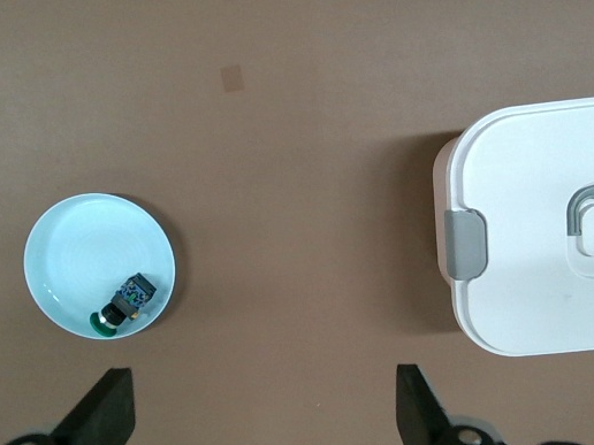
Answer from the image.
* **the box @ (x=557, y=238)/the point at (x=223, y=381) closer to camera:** box @ (x=557, y=238)
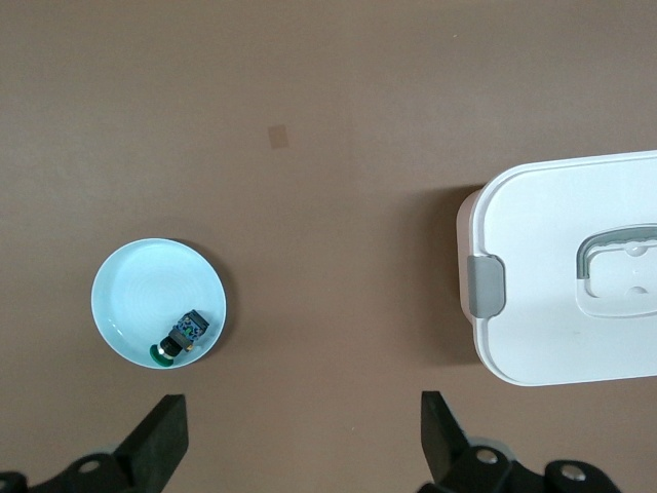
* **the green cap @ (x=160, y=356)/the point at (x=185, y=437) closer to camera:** point at (x=185, y=437)
